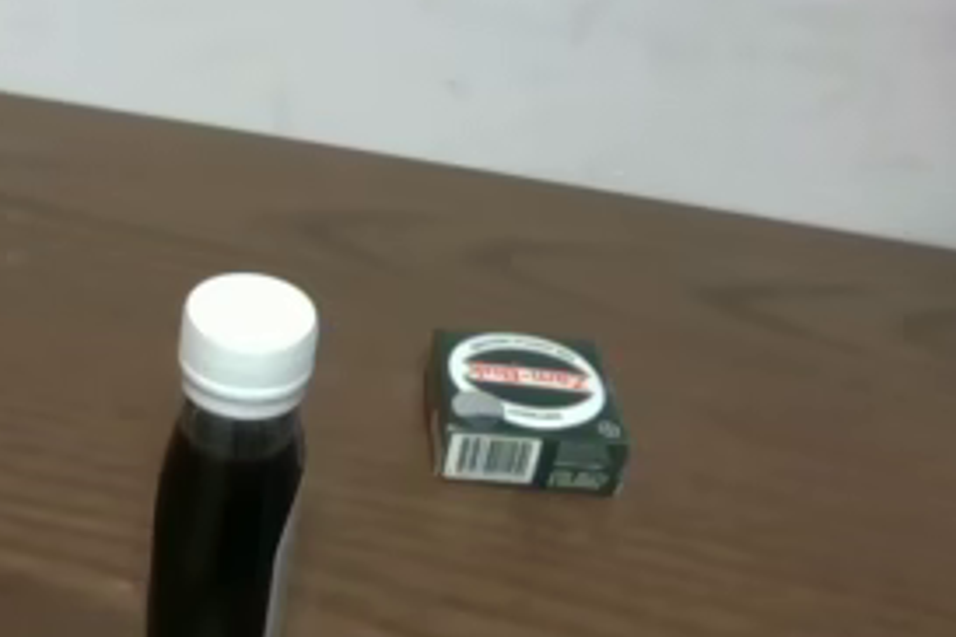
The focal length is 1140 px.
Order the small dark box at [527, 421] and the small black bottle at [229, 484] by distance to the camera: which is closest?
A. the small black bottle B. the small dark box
A. the small black bottle

